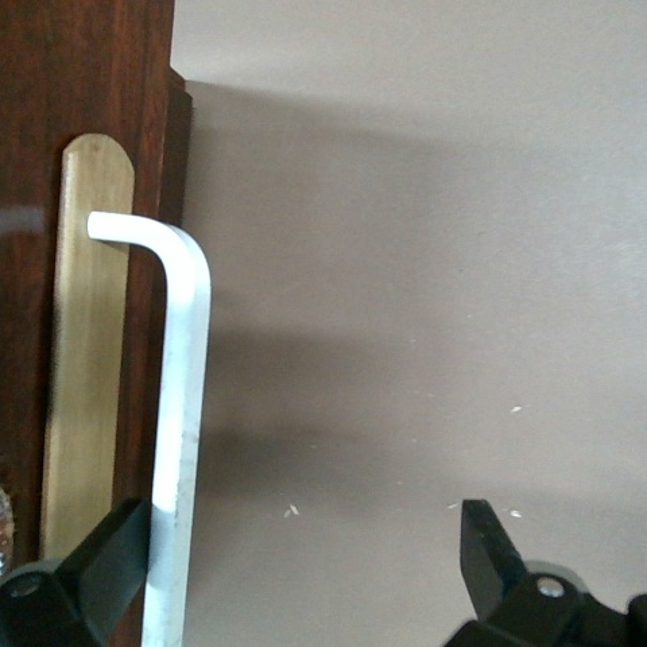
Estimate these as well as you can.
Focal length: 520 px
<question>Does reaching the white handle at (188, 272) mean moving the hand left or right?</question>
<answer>left</answer>
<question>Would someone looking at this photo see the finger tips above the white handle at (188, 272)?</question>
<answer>no</answer>
